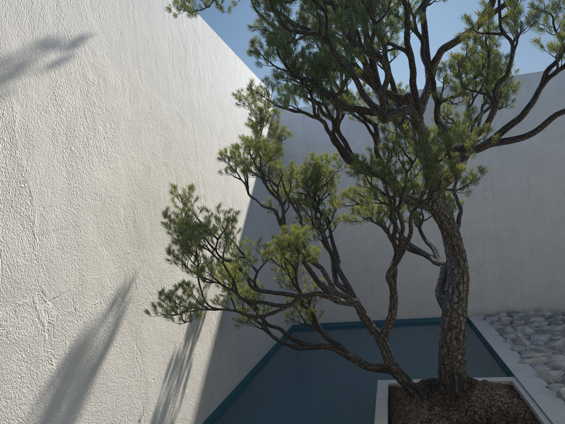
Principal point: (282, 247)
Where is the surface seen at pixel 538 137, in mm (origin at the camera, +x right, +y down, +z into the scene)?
(2938, -1263, 5595)

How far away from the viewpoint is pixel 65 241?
6.75 feet

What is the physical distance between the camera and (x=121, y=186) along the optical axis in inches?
99.7

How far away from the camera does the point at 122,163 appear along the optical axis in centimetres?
256

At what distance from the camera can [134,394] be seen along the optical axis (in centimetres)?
248

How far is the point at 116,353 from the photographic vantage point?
235cm

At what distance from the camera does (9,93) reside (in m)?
1.82

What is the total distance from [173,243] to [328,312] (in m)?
4.04

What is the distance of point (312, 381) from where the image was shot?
161 inches

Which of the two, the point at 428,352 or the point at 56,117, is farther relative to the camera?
the point at 428,352

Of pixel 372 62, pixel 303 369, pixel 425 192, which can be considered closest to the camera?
pixel 425 192

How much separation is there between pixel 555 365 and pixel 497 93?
2.48m

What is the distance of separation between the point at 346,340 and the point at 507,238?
7.46 ft

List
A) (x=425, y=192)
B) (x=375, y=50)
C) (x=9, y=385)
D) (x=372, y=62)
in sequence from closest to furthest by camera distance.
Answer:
(x=9, y=385) → (x=375, y=50) → (x=425, y=192) → (x=372, y=62)

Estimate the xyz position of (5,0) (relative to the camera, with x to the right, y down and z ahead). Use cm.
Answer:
(-104, -93, 184)

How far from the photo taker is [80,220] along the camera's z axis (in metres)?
2.17

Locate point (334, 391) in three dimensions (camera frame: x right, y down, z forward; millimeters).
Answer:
(403, 1121, 3808)

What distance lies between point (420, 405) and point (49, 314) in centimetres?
226

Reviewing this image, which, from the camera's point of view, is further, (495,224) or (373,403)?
(495,224)

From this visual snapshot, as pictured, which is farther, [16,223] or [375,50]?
[375,50]

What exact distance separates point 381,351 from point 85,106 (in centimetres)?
224

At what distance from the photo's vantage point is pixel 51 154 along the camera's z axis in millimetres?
2016

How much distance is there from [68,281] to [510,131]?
5.26 m
